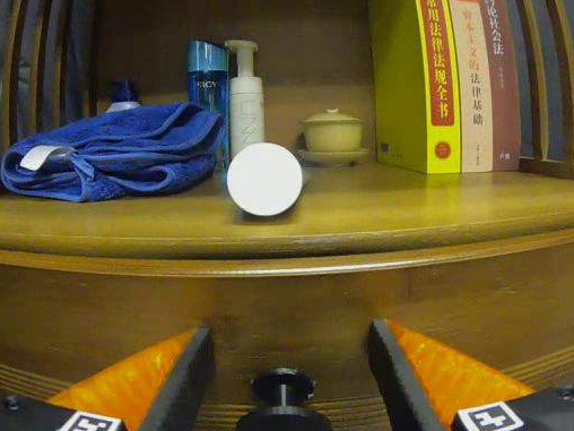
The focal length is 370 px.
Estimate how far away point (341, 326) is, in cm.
14.7
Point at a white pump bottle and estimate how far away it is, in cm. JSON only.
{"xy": [245, 87], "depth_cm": 47.2}
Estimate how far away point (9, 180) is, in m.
0.258
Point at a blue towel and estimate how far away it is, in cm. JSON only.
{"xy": [170, 135], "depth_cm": 31.1}
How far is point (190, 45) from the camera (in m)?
0.451
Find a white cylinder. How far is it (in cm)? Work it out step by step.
Pixel: (264, 172)
Edges: (226, 179), (303, 179)
Span in pixels = 303 − 226 = 77 px
Physical span ≈ 4.0 cm
Distance from the camera = focal length × physical span ÷ span in pixels = 370 × 4.0 ÷ 77 = 19.2 cm
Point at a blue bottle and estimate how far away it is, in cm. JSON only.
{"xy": [205, 53], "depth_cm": 44.9}
